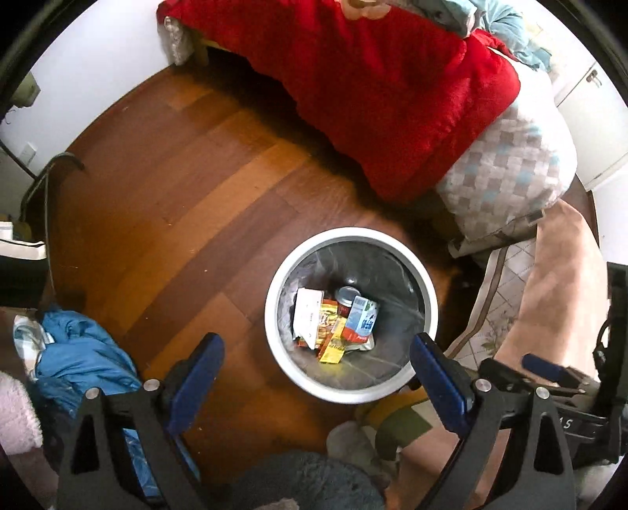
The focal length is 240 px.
Q1. Find the depth of the can near x=347, y=296. Roughly is fine. Tell me briefly.
A1. 49 cm.

Q2. Measure how far the surface at x=446, y=412 and the can near x=347, y=296 are from each other. Roughly is fine. Tell me briefly.
A2. It's about 42 cm.

Q3. Could you work out the distance between the checked quilt near x=506, y=177 and the red blanket near x=393, y=90? Roughly is fine. Tell me briefly.
A3. Looks like 28 cm.

Q4. camera distance: the round white bin near x=275, y=310 less than the surface at x=355, y=110?
A4. yes

Q5. So how far away from us is the checked quilt near x=506, y=177 in this picture? Roughly is fine. Tell me briefly.
A5. It's about 33 cm away.

